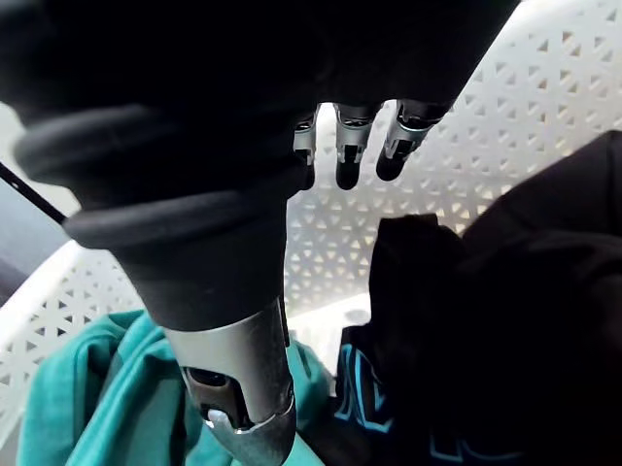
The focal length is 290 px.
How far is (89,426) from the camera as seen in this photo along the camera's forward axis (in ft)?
0.410

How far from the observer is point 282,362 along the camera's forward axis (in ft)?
0.247

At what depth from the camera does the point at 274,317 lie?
69 mm

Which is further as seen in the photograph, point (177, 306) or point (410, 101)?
point (410, 101)

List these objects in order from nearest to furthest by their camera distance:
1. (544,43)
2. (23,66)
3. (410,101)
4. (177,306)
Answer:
(23,66)
(177,306)
(410,101)
(544,43)

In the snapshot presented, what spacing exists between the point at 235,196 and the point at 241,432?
61 millimetres

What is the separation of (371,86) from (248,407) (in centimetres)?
8.3

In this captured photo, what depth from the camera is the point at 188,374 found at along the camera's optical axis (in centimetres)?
7.0

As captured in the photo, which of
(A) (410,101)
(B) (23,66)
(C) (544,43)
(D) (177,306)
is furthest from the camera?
(C) (544,43)

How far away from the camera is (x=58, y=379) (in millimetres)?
141

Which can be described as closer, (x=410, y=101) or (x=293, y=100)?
(x=293, y=100)

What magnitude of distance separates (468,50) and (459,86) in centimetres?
1.5

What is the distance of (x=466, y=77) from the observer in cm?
7.3

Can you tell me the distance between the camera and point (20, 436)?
0.129m

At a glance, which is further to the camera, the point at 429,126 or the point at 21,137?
the point at 429,126

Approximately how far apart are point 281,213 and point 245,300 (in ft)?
0.066

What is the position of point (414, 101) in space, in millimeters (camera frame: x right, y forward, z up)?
(34, 88, 43)

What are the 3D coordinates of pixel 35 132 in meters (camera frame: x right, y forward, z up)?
(-0.040, 0.043, 0.017)

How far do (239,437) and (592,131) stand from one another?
0.811 feet

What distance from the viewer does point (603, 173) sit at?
0.532ft

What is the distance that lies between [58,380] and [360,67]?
18.5 cm

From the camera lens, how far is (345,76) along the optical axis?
0.066 m

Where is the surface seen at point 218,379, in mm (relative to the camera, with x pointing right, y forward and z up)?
(-20, 69, -32)
